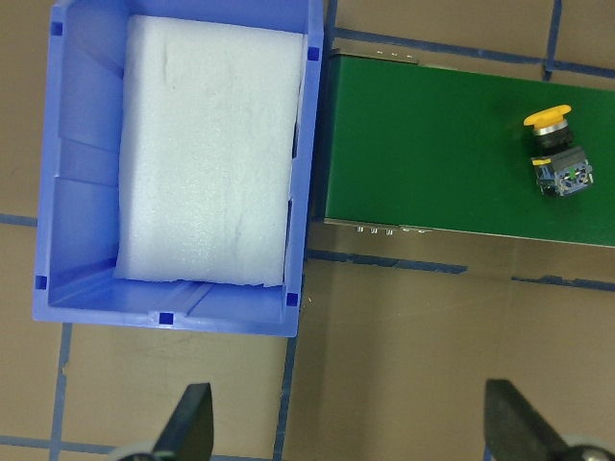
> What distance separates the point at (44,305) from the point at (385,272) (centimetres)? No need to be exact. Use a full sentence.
The estimated distance from the point at (385,272) to the point at (44,305) is 32 cm.
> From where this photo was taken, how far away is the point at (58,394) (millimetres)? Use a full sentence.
The range from the camera to the point at (58,394) is 478 mm.
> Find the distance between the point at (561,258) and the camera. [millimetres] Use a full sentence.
The point at (561,258) sits 505 mm from the camera.
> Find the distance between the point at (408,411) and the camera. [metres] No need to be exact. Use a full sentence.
The point at (408,411) is at a depth of 0.50 m.
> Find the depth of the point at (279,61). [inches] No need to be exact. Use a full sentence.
In this image, the depth of the point at (279,61) is roughly 17 in.
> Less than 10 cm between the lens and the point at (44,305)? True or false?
false
